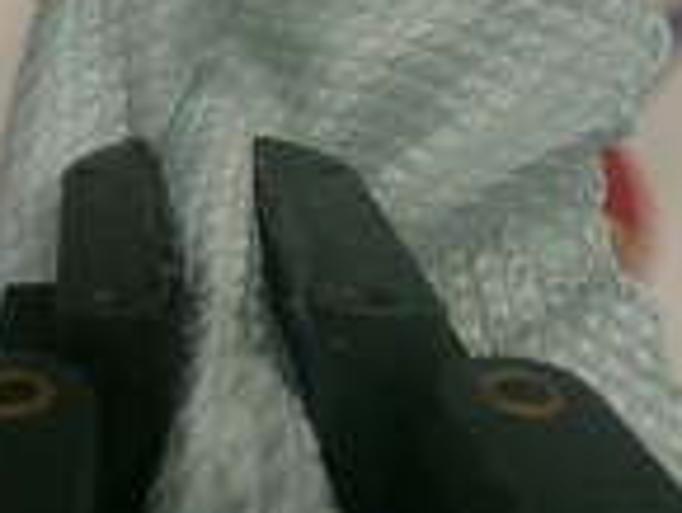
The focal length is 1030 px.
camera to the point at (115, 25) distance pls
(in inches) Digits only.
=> 3.7
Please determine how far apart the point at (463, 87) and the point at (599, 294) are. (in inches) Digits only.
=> 1.0
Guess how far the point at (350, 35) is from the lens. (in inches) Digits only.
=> 4.2
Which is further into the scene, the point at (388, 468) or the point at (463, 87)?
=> point at (463, 87)
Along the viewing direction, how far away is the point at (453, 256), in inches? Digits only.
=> 4.3
